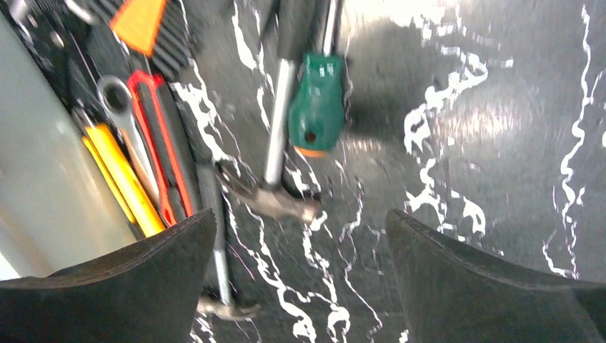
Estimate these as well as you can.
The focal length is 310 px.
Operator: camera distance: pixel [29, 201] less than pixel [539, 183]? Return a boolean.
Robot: False
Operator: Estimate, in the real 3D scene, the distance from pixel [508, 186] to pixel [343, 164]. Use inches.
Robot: 4.3 inches
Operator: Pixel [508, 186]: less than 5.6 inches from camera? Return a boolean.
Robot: False
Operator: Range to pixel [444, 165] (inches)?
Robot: 8.1 inches
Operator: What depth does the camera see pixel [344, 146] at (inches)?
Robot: 8.6 inches
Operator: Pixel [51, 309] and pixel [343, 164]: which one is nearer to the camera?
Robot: Pixel [51, 309]
